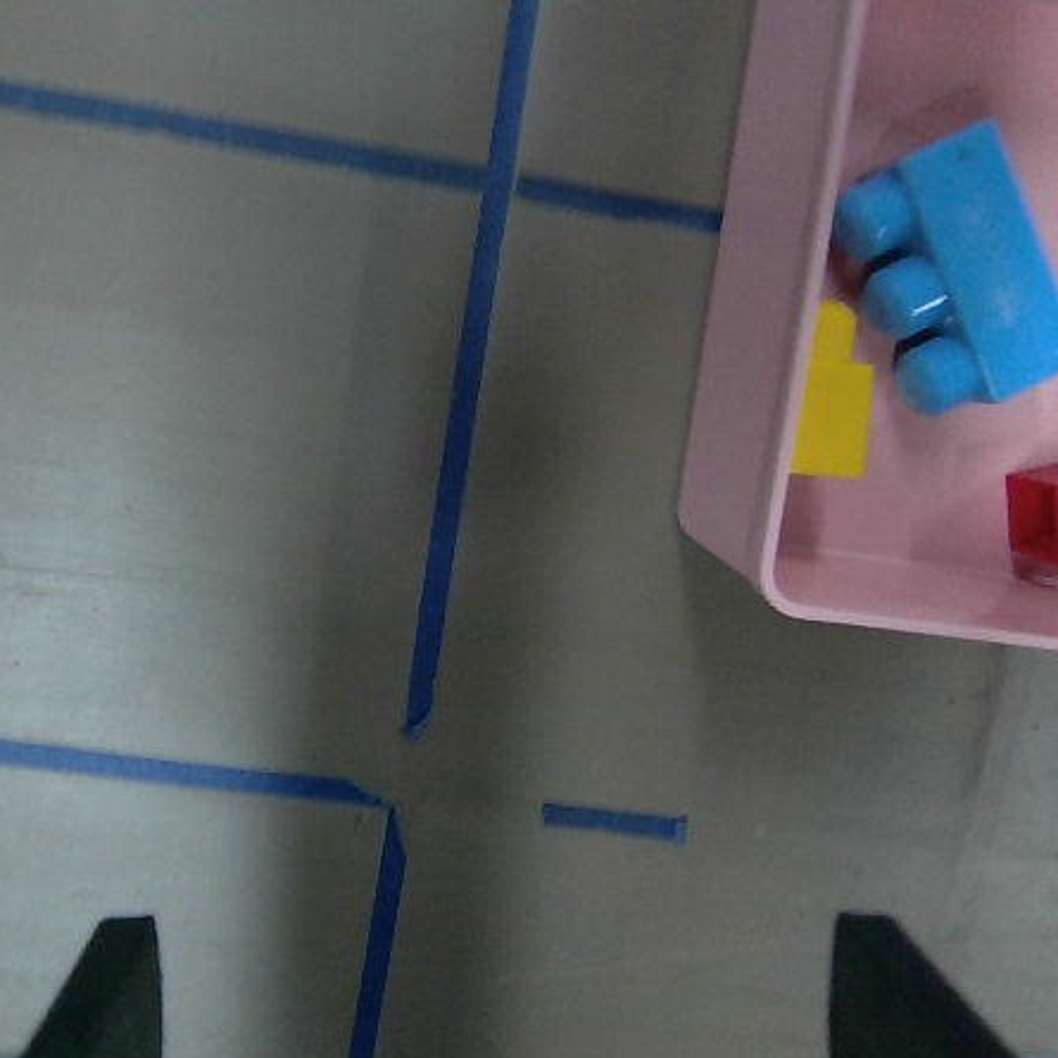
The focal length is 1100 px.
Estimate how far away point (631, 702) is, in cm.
43.6
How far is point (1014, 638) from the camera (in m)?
0.334
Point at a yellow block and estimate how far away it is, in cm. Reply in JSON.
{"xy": [842, 383], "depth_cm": 35.7}
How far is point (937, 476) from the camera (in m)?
0.432
